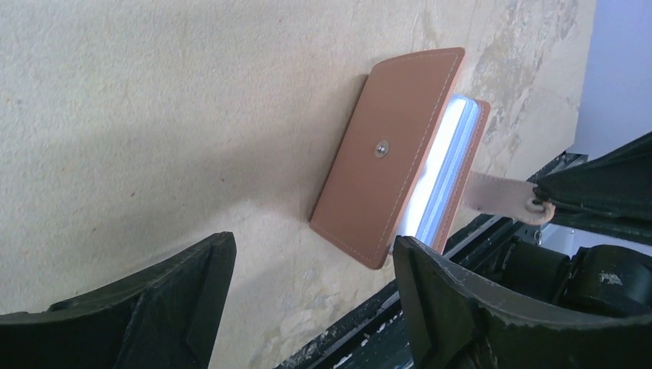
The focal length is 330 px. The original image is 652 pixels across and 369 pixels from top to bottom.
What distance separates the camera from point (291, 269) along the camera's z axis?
209 mm

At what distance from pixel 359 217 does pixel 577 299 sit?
287 millimetres

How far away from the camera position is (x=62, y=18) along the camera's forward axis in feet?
0.381

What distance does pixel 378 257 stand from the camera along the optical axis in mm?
156

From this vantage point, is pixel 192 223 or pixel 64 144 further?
pixel 192 223

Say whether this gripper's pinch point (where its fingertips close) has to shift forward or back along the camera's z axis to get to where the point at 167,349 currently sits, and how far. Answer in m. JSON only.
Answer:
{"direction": "back", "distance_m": 0.060}

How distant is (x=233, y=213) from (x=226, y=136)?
0.133 feet

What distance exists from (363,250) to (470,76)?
21.0cm

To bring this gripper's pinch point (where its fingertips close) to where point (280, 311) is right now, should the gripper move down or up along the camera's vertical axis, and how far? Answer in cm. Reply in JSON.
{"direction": "down", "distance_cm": 5.6}

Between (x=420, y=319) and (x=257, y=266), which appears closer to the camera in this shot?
(x=420, y=319)

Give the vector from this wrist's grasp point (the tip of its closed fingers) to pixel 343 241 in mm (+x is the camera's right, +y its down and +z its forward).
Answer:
(14, 5, 28)

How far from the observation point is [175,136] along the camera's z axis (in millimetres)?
148

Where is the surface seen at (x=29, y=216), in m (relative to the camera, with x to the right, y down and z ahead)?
(-0.112, 0.011, 0.122)

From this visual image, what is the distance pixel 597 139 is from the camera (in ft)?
1.759

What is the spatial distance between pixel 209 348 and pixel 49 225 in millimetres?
78

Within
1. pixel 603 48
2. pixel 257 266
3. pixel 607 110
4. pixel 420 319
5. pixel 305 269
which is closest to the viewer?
pixel 420 319

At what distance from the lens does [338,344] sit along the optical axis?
0.258 m

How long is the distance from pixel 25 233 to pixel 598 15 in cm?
65.2

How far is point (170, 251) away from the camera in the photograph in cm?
15.8

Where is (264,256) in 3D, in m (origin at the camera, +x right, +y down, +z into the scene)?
(-0.038, 0.041, 0.194)

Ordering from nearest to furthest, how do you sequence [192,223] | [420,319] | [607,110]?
1. [420,319]
2. [192,223]
3. [607,110]

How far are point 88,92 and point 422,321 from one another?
0.147 m

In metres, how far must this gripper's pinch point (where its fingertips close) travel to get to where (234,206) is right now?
0.052

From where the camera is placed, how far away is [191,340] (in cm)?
10.3

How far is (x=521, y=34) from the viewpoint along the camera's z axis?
0.333 m

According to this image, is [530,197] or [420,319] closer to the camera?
[420,319]

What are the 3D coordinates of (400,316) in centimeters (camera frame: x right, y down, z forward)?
(6.3, 11.8, 29.9)
